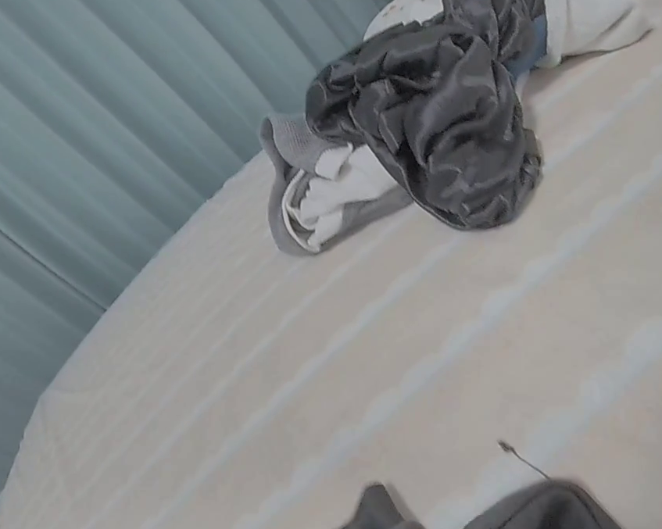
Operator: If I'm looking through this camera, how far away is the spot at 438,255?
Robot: 27.8 centimeters
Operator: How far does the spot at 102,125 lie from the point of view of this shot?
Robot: 133.7 centimeters
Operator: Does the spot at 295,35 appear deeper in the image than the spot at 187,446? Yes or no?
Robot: Yes
